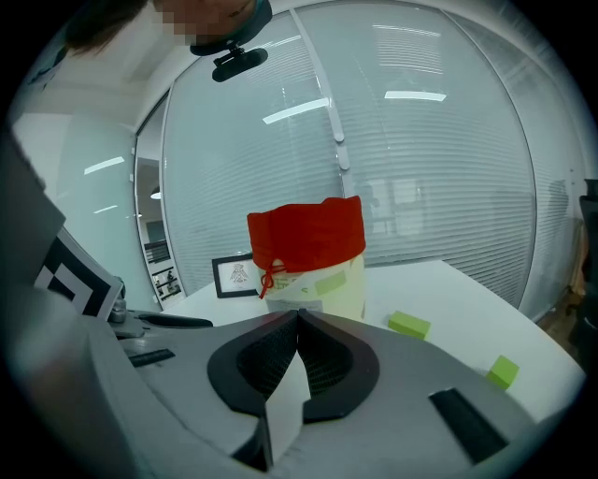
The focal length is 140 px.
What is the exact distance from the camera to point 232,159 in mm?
516

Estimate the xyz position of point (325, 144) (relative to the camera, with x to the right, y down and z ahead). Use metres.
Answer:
(0.087, -0.318, 0.414)

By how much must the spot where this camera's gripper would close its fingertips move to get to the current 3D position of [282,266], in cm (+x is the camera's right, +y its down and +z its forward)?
(-1.1, -2.5, 4.4)

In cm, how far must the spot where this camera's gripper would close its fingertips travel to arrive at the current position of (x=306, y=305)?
5.9

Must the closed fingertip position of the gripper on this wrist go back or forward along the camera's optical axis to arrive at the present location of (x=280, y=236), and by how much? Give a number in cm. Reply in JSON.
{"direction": "forward", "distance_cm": 3.8}

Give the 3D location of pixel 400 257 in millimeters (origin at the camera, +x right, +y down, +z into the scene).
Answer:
(342, 60, 417)

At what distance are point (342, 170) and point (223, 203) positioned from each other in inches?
19.52

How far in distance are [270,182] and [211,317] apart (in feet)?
1.497

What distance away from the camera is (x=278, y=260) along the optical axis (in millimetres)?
152

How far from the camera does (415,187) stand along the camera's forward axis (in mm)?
362

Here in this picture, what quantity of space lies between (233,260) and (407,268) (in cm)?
49.3

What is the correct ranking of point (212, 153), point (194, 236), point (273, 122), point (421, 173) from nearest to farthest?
point (421, 173)
point (273, 122)
point (212, 153)
point (194, 236)

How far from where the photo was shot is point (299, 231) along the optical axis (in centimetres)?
14.0

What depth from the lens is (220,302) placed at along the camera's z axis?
1.090 ft

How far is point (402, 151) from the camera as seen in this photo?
0.349 m

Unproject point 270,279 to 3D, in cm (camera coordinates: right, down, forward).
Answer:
(-3.5, 4.8, 16.5)

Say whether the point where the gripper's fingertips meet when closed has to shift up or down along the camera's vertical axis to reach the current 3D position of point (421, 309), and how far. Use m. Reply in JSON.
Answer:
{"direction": "down", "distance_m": 0.072}

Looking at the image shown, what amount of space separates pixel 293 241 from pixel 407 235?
1.453 ft

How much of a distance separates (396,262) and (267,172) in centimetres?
55.8

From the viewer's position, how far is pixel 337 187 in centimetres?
43.4

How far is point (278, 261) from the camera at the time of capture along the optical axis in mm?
152

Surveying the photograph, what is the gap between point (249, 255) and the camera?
0.359 metres

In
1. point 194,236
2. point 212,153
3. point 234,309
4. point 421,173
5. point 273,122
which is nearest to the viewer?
point 234,309

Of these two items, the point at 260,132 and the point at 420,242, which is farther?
the point at 260,132

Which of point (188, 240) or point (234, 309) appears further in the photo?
point (188, 240)

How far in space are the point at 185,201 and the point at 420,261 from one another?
110.4cm

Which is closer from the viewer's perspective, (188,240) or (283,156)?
(283,156)
